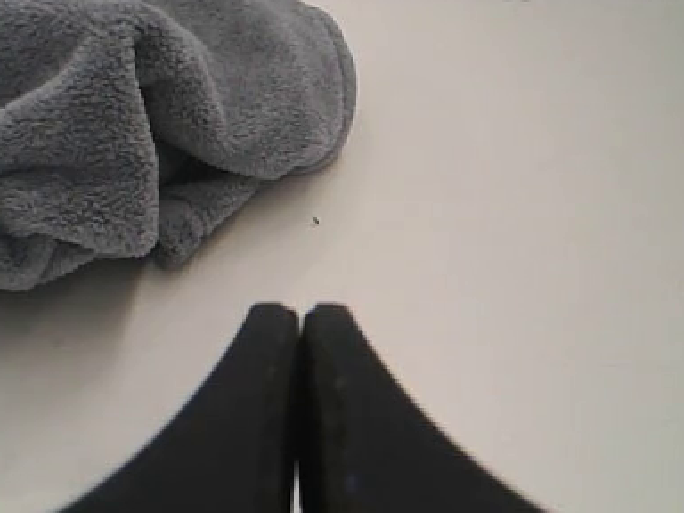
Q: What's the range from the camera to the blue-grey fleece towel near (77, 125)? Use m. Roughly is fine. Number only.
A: 0.32
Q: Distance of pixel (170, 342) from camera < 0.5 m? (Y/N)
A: Y
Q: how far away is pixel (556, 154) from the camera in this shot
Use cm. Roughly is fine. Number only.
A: 51
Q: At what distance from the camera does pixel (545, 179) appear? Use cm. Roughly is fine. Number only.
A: 49
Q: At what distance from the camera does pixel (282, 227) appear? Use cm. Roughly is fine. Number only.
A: 44
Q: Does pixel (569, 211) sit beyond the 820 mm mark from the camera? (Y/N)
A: N
